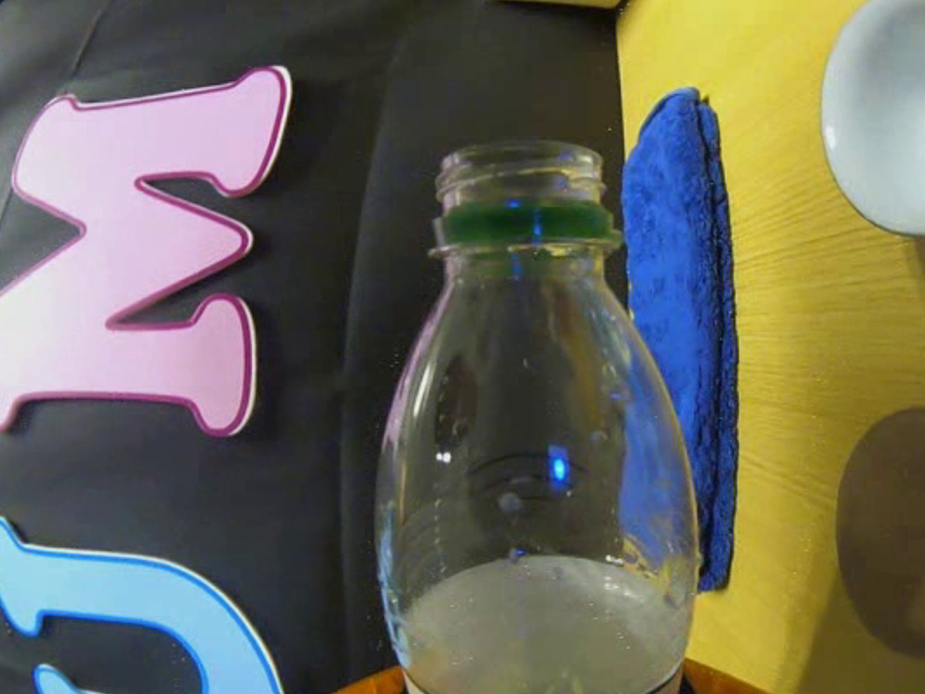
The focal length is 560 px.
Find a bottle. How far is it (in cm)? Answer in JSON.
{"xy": [536, 484], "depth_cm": 8.0}
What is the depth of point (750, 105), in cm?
25.5
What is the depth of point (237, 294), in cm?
36.5
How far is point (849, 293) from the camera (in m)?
0.19
